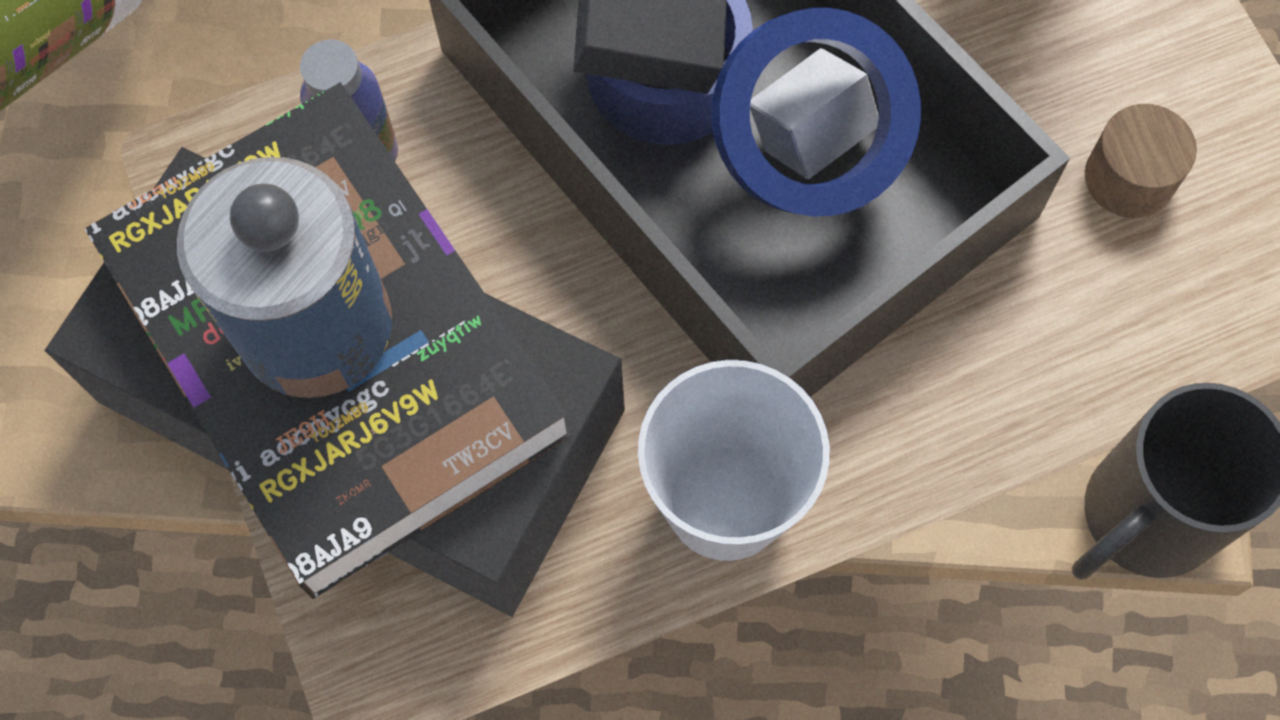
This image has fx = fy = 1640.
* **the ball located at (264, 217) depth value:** 65.3 cm
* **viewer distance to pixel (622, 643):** 85.1 cm
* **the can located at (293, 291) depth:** 67.1 cm
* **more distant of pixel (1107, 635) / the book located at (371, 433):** pixel (1107, 635)
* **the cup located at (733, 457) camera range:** 87.9 cm
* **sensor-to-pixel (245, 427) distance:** 76.7 cm
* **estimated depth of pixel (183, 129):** 95.4 cm
